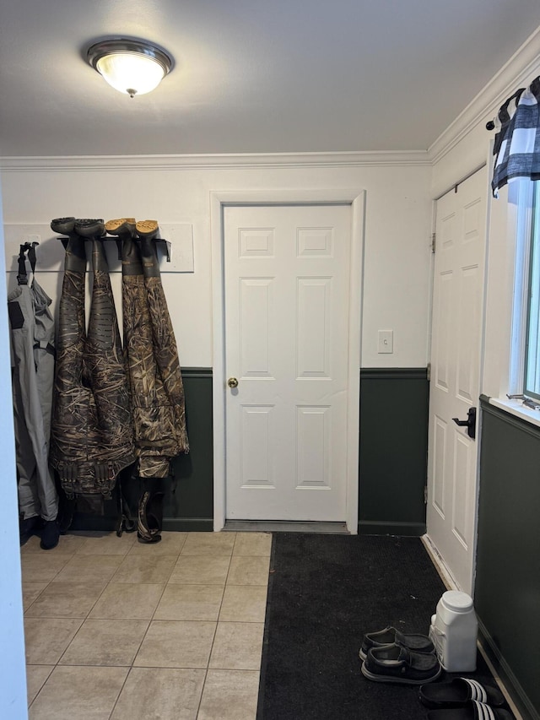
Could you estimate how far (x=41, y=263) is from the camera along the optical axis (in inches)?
116

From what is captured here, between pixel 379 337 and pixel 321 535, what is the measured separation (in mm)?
1232

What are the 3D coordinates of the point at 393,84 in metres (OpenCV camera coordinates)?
(0.48, -1.07, 1.93)

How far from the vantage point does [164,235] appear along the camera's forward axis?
9.55ft

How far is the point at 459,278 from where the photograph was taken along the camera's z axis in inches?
94.8

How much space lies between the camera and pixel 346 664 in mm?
1935

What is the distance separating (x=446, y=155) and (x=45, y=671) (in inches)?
115

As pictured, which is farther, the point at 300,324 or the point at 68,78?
the point at 300,324

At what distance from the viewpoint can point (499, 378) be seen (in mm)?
1919

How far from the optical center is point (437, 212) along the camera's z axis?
9.07 feet

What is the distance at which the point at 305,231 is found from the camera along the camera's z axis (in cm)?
294

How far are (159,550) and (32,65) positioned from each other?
2.38 meters

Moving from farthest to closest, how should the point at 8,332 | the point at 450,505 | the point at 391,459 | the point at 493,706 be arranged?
the point at 391,459 > the point at 450,505 > the point at 493,706 > the point at 8,332

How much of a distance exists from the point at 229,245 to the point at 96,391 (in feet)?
3.73

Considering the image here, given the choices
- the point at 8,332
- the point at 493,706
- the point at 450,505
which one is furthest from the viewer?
the point at 450,505

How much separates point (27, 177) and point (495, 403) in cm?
279

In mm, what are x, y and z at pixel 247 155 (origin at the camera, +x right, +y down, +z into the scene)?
(-127, -1157, 2820)

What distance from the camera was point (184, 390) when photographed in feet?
9.85

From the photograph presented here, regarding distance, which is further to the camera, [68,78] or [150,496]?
[150,496]

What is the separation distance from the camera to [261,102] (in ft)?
6.85

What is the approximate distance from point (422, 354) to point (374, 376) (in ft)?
1.00

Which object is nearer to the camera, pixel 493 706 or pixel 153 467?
pixel 493 706

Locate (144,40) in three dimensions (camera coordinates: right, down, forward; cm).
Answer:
(-40, -103, 160)
